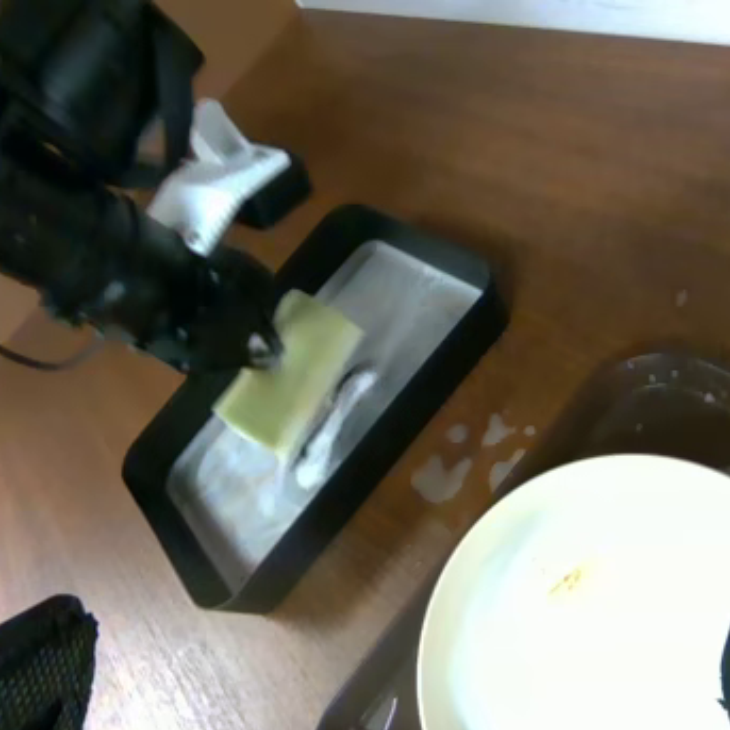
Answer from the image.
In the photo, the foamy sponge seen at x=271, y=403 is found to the left of the gripper.
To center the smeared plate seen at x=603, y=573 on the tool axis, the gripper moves 9cm to the right and 15cm down.
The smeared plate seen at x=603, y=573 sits 26cm from the gripper's fingertips.
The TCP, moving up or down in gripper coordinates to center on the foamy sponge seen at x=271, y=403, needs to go 12cm down.
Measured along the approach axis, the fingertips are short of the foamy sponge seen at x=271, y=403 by 32cm.
